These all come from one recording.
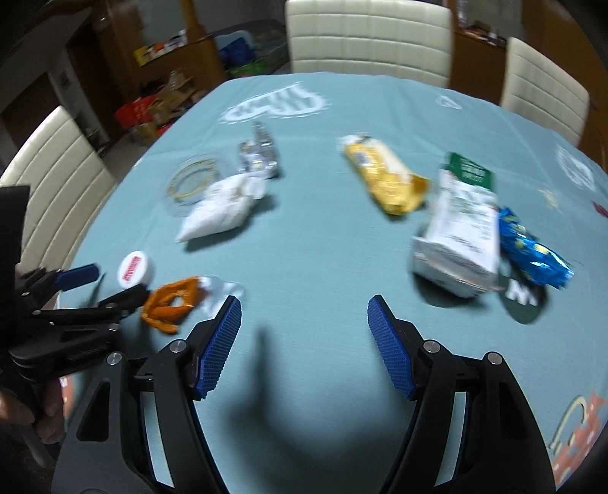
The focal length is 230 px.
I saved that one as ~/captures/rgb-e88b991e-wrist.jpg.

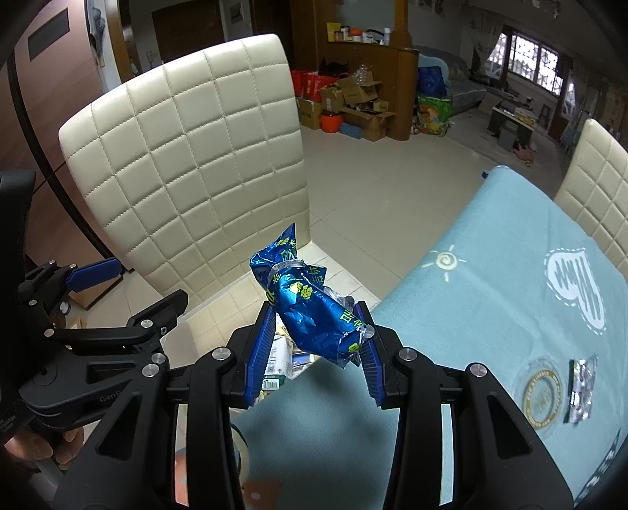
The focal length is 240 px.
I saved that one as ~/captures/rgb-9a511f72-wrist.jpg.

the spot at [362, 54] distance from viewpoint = 153.5 cm
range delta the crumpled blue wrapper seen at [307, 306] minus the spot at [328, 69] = -163.0 cm
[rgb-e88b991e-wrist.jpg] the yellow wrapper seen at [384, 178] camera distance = 17.6 cm
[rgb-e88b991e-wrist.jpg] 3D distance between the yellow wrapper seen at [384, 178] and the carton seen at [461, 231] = 7.8 cm
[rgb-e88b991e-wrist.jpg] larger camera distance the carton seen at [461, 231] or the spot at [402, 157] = the spot at [402, 157]
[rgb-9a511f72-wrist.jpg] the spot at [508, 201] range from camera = 27.2 cm
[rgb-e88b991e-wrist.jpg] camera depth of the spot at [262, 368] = 12.8 cm
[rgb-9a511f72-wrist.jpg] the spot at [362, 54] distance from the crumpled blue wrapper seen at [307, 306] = 228.2 cm
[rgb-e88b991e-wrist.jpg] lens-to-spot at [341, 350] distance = 13.0 cm
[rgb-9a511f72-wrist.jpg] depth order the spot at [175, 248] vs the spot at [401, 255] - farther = the spot at [401, 255]
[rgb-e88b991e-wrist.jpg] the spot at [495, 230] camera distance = 11.8 cm
